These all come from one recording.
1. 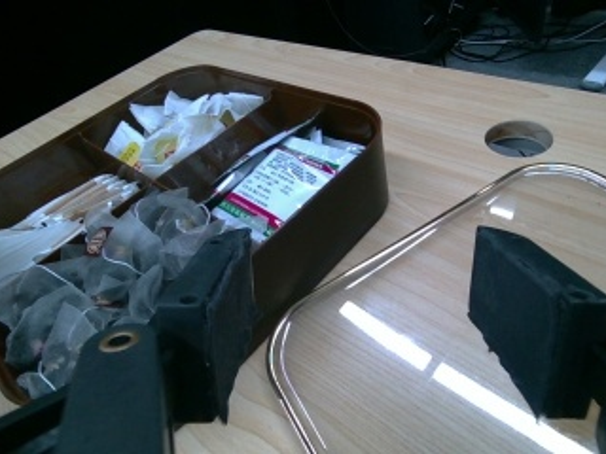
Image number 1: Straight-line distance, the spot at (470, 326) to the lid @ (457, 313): 0.010m.
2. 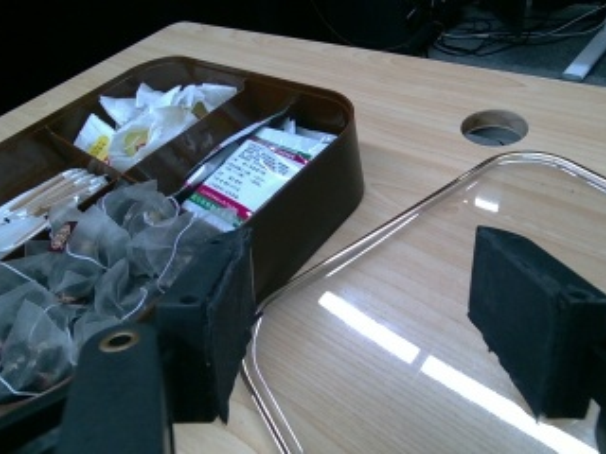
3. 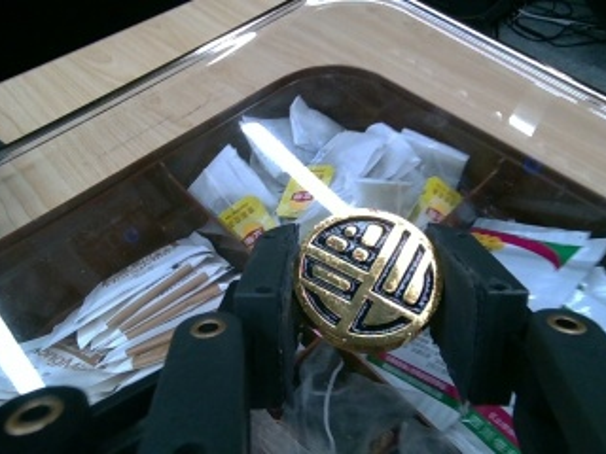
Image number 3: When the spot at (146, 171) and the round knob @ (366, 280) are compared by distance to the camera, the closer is the round knob @ (366, 280).
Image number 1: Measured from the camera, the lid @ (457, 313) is 0.227m away.
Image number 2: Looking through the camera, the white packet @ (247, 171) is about 0.261m away.
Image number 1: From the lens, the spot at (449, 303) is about 0.232m away.
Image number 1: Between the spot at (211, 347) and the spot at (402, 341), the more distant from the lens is the spot at (402, 341).
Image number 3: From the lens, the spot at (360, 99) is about 0.250m away.
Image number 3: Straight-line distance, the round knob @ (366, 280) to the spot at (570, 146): 0.274m.
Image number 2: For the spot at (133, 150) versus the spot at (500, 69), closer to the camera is the spot at (133, 150).
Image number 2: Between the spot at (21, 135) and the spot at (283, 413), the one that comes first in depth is the spot at (283, 413).
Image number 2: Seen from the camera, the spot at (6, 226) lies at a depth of 0.272m.
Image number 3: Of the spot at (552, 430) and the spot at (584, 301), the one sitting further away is the spot at (584, 301).
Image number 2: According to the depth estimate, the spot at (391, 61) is 0.427m from the camera.
